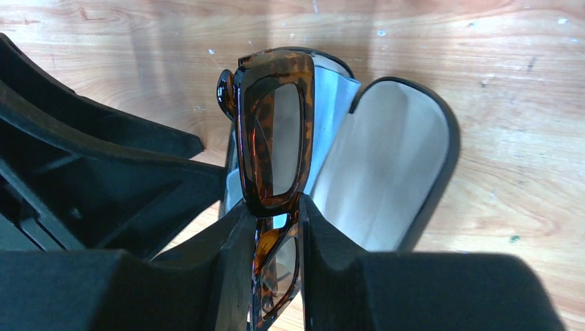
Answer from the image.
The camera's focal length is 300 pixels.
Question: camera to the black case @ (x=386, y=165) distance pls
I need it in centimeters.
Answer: 16.7 centimetres

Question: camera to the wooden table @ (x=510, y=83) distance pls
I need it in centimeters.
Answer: 13.0 centimetres

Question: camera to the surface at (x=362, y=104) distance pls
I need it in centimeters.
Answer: 16.0 centimetres

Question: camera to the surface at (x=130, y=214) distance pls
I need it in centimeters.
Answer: 13.6 centimetres

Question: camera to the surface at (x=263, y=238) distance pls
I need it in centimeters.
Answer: 13.0 centimetres

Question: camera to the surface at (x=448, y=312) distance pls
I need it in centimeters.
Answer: 2.9 centimetres

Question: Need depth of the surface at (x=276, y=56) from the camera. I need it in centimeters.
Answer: 11.0 centimetres

